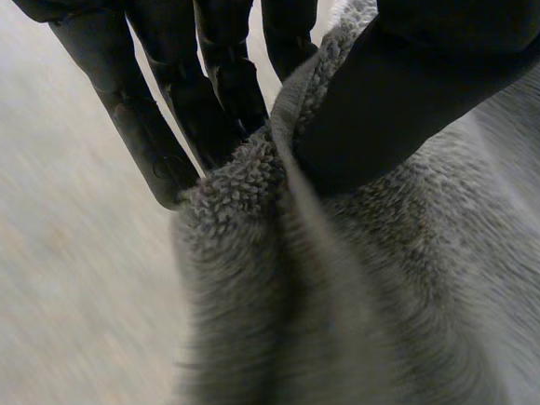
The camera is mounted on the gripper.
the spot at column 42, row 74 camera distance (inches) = 23.7
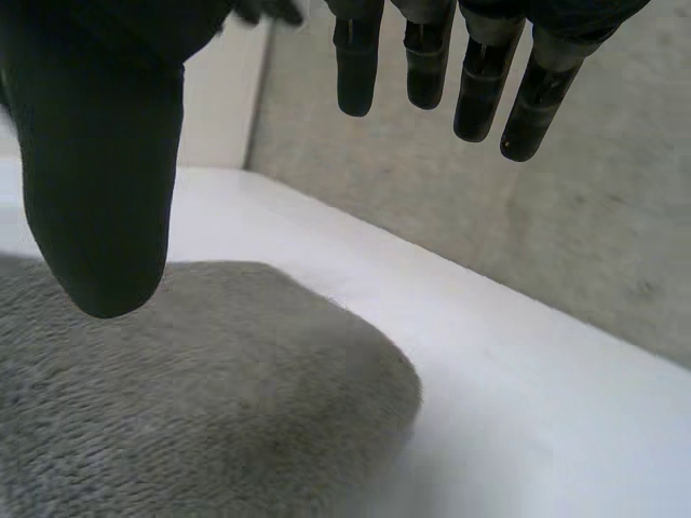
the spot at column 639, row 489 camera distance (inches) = 11.2
